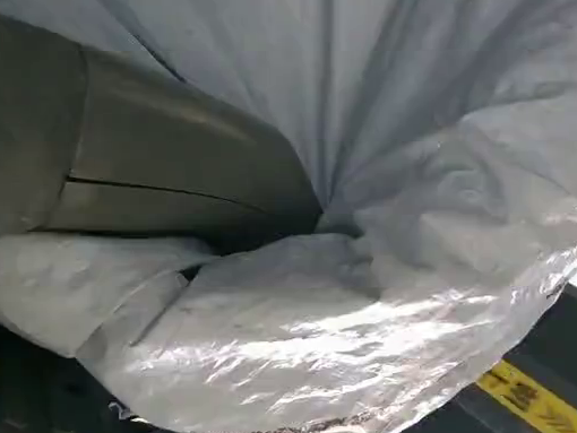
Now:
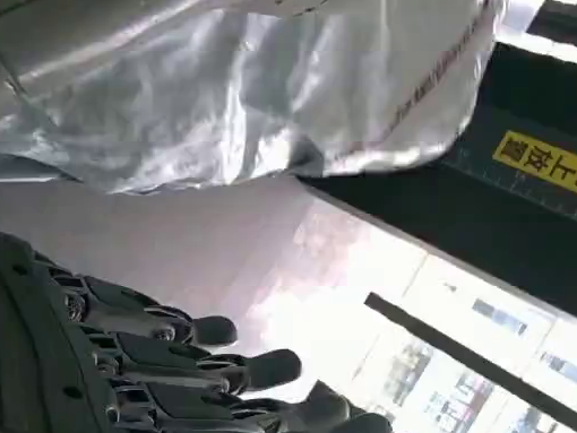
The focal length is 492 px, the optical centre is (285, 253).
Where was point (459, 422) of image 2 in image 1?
out of view
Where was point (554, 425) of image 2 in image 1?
out of view
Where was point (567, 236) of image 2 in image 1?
out of view
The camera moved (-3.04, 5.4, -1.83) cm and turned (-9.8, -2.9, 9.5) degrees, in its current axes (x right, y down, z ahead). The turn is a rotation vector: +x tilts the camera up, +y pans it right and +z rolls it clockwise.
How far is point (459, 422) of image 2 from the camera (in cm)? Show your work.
In image 1: out of view, so can't triangulate
Depth ≈ 241.9 cm
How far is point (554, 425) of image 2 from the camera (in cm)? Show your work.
In image 1: out of view, so can't triangulate
Depth ≈ 223.0 cm
